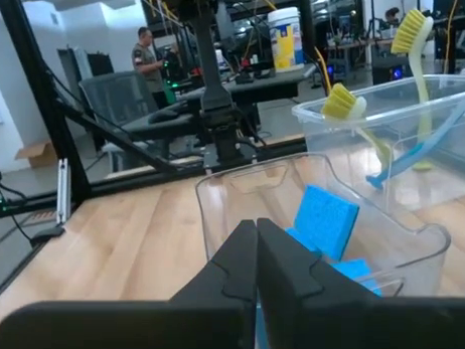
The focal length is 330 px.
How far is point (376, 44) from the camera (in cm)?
519.8
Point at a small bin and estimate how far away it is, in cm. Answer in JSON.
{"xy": [464, 158], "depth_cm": 43.5}
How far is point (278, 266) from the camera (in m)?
0.074
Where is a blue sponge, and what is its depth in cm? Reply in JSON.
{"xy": [325, 216], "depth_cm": 37.1}
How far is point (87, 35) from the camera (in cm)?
535.2
